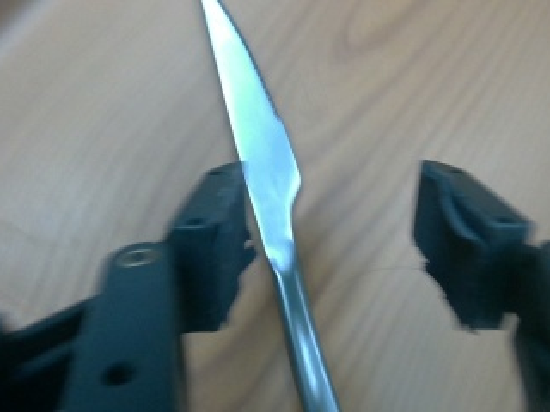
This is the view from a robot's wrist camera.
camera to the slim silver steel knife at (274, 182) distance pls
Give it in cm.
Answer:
14.6 centimetres
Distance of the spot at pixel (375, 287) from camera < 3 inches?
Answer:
nope
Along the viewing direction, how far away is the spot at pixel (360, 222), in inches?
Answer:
5.8 inches
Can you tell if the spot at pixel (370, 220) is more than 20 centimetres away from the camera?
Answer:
nope
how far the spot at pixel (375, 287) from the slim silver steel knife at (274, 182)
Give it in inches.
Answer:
2.2 inches
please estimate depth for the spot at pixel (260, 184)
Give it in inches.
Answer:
5.6 inches
